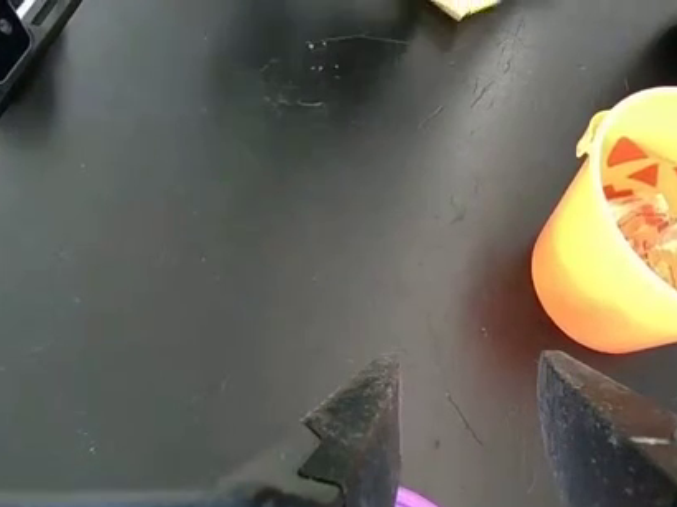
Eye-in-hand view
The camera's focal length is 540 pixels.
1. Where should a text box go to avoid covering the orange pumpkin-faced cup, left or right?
Left.
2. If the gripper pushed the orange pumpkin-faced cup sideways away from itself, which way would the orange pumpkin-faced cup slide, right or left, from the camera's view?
Right.
